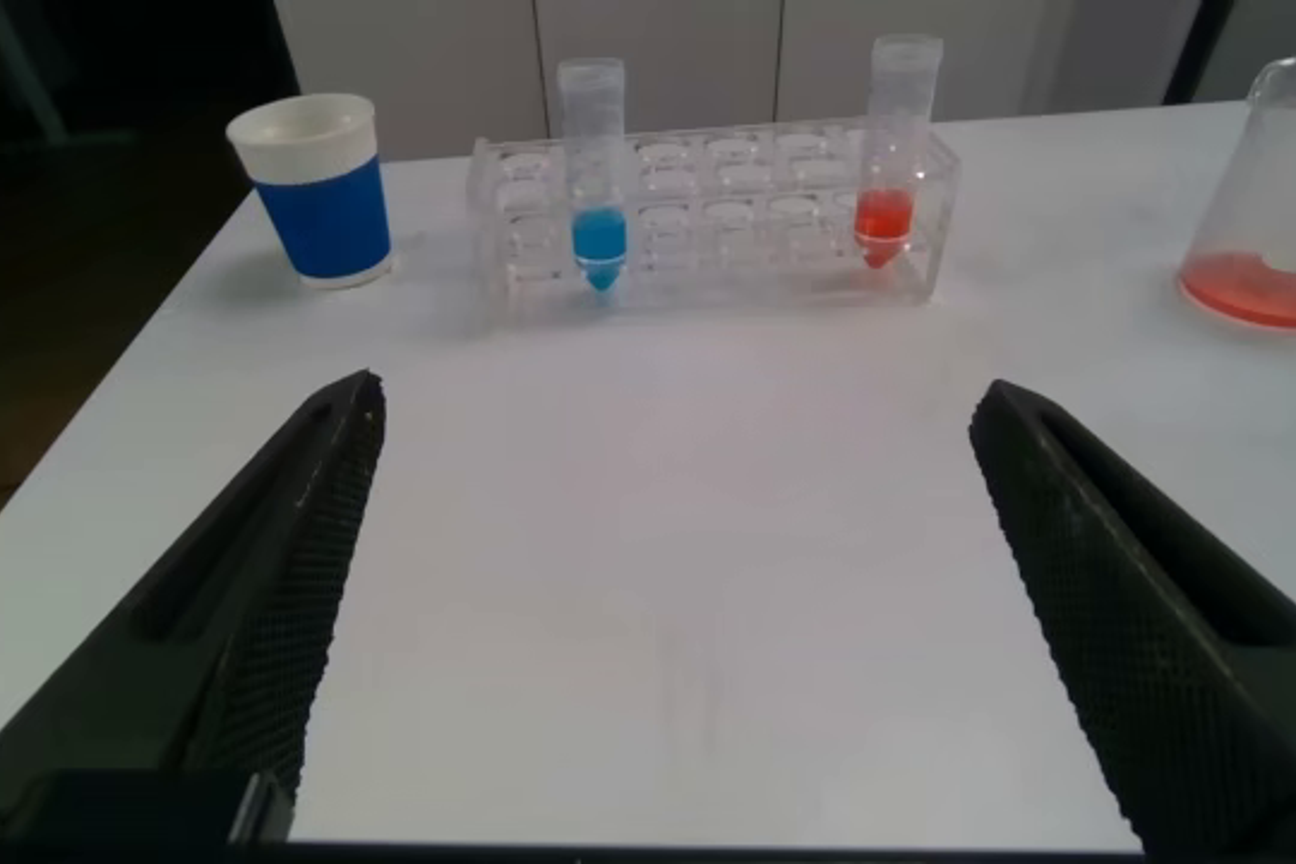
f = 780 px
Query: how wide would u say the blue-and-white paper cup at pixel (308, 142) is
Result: 0.064 metres
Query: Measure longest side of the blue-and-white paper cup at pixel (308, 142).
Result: 0.109 metres
